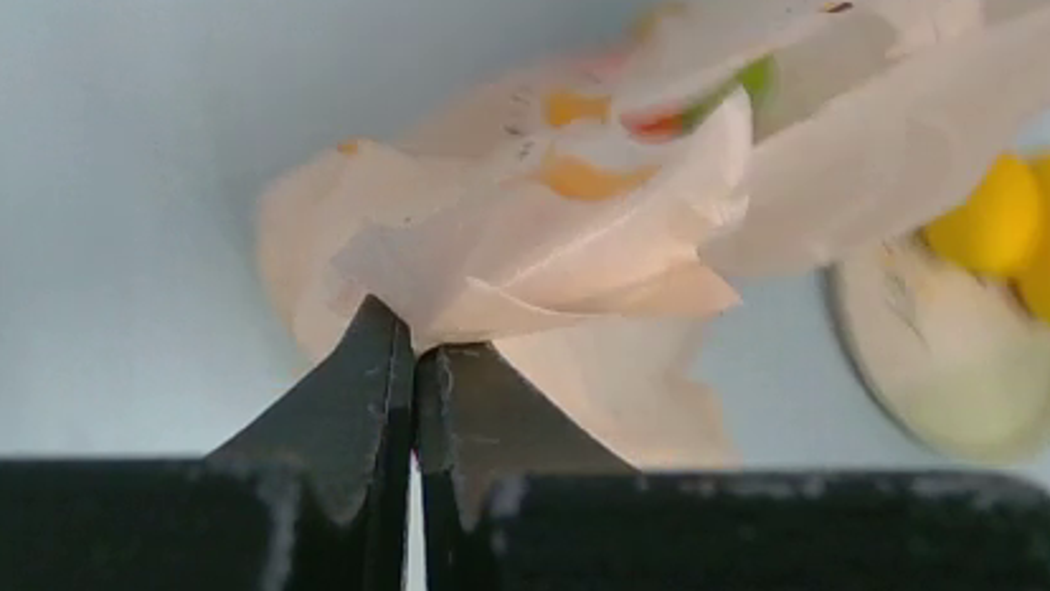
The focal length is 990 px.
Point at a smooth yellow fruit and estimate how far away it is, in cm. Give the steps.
Position in the image: (990, 234)
Edge pixels: (957, 262), (1039, 186)
Span in pixels = sqrt((1039 - 957)^2 + (262 - 186)^2) = 112 px
Actual span: about 6.7 cm
Depth = focal length * actual span / span in pixels = 990 * 6.7 / 112 = 59.2 cm
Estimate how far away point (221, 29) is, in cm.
47.4
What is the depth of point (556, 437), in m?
0.09
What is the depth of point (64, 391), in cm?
40.5
